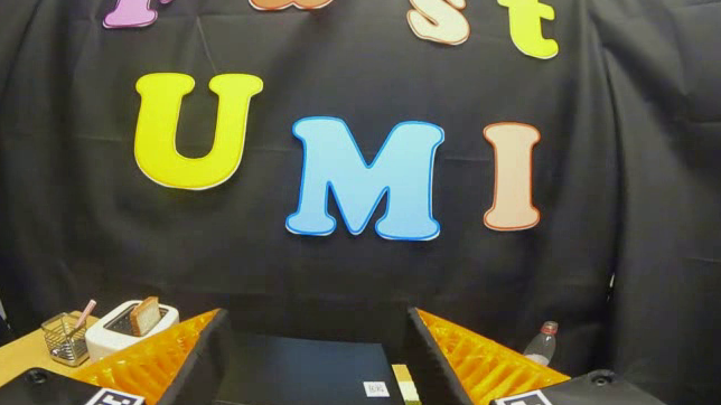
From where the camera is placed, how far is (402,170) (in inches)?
31.44

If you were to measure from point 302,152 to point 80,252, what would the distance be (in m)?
0.64

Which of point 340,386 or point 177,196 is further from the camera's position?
point 177,196

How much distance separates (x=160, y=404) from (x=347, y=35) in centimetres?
86.5

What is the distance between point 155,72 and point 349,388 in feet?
2.74

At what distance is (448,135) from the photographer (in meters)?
0.81

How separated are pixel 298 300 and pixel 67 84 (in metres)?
0.86

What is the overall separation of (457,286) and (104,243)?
2.807ft

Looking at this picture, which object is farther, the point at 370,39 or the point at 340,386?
the point at 370,39

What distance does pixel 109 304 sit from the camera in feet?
2.30

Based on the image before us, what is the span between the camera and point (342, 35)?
0.76 m

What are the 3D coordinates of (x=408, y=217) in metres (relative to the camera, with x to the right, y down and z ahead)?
(0.107, 0.040, 0.806)

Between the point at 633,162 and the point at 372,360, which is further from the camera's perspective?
the point at 633,162

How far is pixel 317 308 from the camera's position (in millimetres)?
786

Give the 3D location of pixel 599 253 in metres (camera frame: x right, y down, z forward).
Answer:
(0.651, 0.178, 0.812)

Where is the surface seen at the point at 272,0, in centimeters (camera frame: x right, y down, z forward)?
(-20.9, -56.6, 73.4)

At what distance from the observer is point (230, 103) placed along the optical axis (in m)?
0.73

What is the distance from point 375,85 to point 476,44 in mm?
317

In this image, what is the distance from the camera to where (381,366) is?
48.0cm

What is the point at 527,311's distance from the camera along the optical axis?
87.2 centimetres

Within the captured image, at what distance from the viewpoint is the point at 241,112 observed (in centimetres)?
73.6
